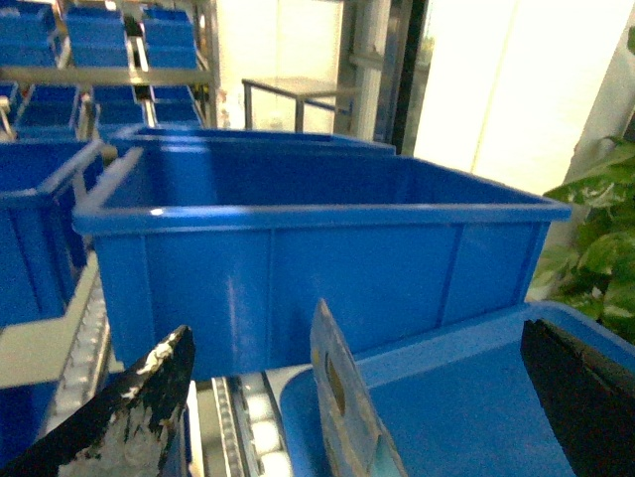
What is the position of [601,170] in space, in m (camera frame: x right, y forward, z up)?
(0.666, 0.967, 0.182)

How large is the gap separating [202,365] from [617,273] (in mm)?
976

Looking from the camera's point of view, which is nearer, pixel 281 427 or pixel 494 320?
pixel 281 427

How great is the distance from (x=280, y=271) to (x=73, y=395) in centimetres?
24.7

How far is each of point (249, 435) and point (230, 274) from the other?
0.146m

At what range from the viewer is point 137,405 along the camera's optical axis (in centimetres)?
7.3

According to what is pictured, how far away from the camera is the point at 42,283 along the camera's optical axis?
0.494 m

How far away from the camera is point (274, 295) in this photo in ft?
1.185

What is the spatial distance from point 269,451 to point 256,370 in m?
0.079

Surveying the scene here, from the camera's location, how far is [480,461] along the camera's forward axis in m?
0.329

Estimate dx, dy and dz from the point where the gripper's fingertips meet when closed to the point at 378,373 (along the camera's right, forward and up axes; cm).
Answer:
(4.3, 30.5, -10.7)

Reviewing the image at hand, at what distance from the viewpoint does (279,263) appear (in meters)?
0.349

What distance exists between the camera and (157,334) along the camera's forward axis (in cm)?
34.0

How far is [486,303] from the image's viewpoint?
465 mm

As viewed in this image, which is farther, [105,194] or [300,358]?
[300,358]

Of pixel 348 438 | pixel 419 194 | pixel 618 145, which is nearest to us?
pixel 348 438

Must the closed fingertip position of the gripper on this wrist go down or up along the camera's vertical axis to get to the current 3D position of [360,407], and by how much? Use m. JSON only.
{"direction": "down", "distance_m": 0.063}

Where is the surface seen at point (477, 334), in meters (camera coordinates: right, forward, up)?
(0.167, 0.443, -0.099)

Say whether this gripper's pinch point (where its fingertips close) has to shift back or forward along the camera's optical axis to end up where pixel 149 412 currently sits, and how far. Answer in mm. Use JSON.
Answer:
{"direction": "back", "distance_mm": 23}

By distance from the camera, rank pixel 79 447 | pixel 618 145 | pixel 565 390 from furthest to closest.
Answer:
pixel 618 145, pixel 565 390, pixel 79 447

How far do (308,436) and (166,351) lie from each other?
27.5 centimetres

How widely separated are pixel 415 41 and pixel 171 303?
740 mm

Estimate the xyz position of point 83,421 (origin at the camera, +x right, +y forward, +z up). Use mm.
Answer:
(-41, 67, -30)

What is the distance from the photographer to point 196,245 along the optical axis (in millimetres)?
319

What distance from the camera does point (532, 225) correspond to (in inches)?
17.43

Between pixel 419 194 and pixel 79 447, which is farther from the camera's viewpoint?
pixel 419 194

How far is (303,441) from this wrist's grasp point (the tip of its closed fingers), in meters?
0.251
